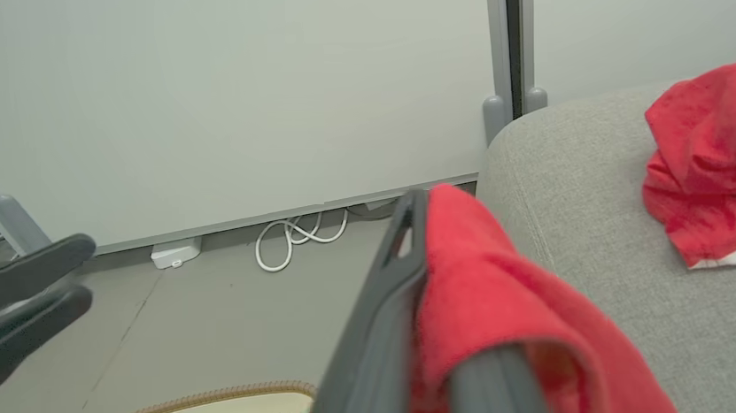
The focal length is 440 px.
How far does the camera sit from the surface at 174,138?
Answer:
around 81.8 cm
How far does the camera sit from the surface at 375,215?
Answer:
around 94.7 cm
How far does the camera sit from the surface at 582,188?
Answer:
around 33.7 cm
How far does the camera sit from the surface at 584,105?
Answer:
around 44.4 cm
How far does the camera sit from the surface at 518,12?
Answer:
around 66.6 cm
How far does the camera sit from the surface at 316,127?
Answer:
around 79.8 cm
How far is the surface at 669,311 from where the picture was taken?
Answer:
around 23.1 cm
